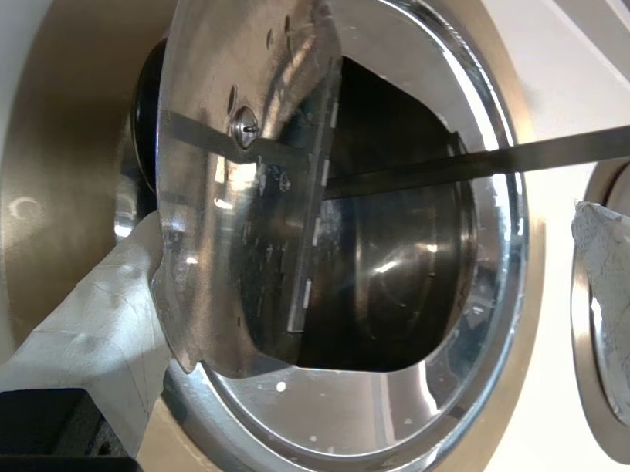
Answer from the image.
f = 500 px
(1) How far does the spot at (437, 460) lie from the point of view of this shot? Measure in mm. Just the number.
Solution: 255
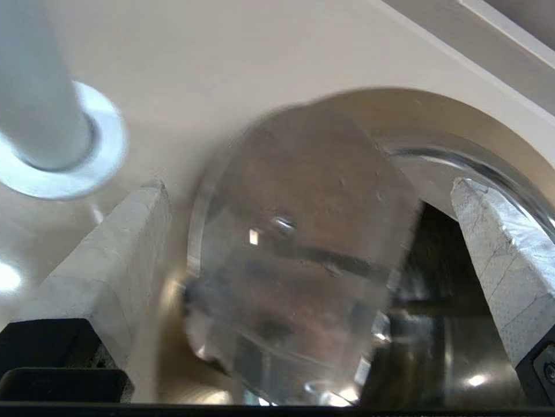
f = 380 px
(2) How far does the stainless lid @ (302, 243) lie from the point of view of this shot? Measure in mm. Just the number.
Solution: 169
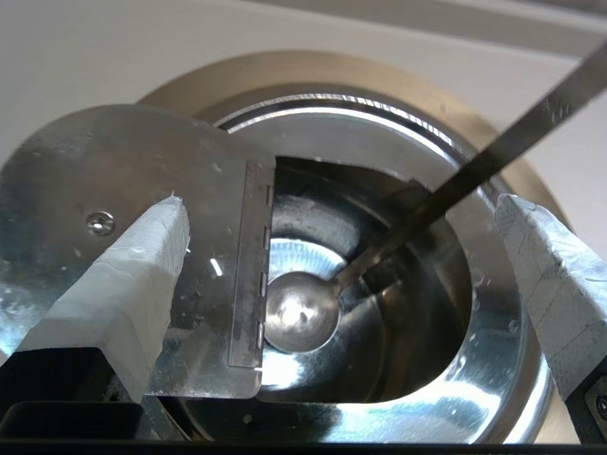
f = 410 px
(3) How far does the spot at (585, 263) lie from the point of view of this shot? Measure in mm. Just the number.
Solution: 94
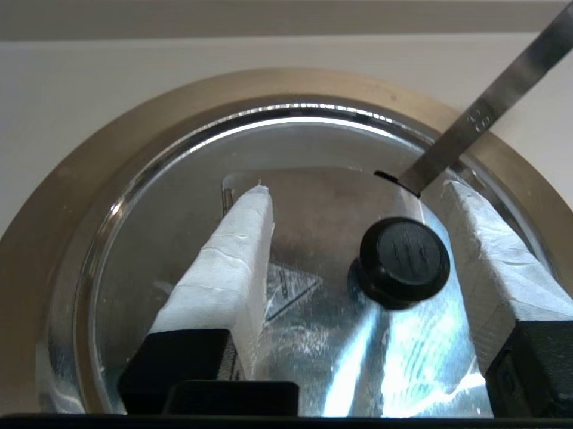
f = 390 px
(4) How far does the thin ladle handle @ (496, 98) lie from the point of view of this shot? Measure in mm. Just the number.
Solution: 177
